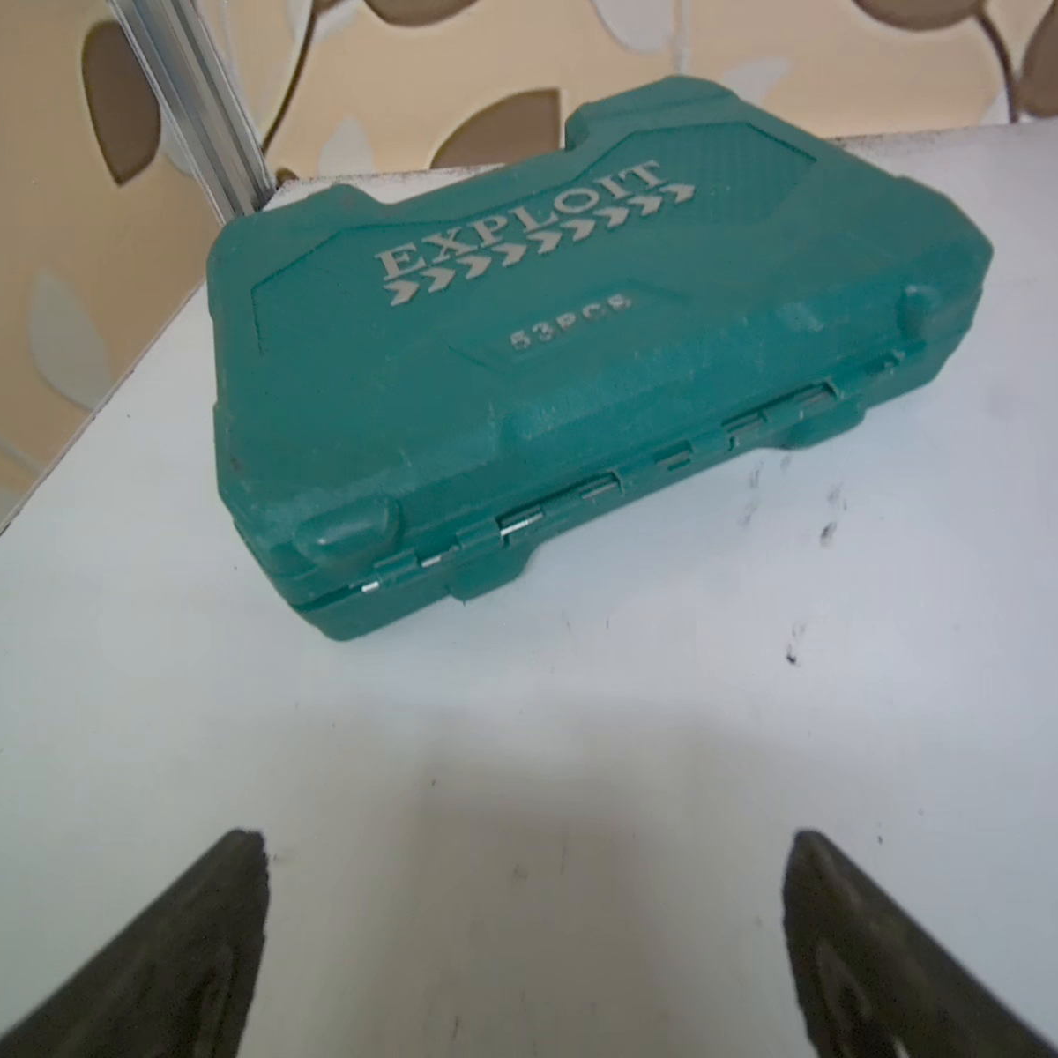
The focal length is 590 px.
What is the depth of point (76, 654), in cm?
20.0
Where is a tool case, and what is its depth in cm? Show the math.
Location: (500, 350)
Opposite edges: (217, 453), (955, 207)
Size in the image = √((955 - 217)² + (453 - 207)²) = 778 px
Actual size ≈ 23.3 cm
Distance from the camera = focal length · actual size / size in the image = 590 · 23.3 / 778 = 17.7 cm
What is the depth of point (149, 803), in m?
0.166
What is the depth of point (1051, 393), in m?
0.207
